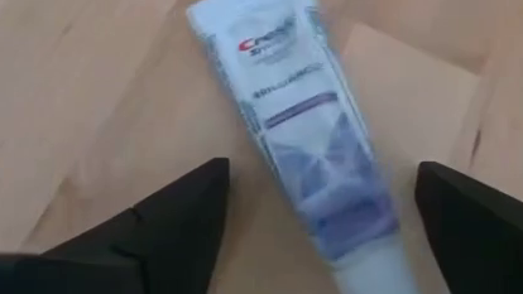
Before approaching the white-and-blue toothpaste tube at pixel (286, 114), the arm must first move 12 millimetres to the left and 19 millimetres up.
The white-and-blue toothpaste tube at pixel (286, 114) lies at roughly 98 millimetres from the camera.
